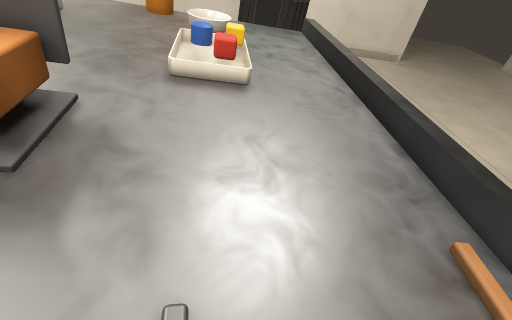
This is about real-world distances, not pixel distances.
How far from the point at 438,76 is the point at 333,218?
4801 mm

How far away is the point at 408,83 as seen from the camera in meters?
3.580

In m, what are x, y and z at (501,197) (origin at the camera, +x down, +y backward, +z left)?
(0.035, -0.263, -0.227)

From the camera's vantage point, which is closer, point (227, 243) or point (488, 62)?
point (227, 243)

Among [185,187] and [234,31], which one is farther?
[234,31]

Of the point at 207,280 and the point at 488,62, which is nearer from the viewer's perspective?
the point at 207,280

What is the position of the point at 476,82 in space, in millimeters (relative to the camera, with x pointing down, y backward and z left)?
(-1151, -4224, -3274)

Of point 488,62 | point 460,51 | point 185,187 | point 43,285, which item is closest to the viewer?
point 43,285

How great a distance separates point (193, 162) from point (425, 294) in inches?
8.95

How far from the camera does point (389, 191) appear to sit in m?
0.307

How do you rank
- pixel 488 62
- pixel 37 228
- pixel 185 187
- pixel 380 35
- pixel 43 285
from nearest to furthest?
pixel 43 285
pixel 37 228
pixel 185 187
pixel 380 35
pixel 488 62

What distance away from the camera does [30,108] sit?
0.300 meters

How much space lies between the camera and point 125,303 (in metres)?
0.172

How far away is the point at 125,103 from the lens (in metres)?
0.357

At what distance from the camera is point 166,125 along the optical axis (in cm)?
33.4

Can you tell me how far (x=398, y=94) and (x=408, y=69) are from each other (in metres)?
4.367

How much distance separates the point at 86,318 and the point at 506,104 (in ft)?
15.764

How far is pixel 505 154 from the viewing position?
2.426 m

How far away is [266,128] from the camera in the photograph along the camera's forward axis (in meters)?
0.369

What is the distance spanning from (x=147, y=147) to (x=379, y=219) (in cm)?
24.1

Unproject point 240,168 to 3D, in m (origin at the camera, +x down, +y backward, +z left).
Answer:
(0.009, -0.294, 0.016)

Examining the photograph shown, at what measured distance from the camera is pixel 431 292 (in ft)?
0.708

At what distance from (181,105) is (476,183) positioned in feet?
1.132
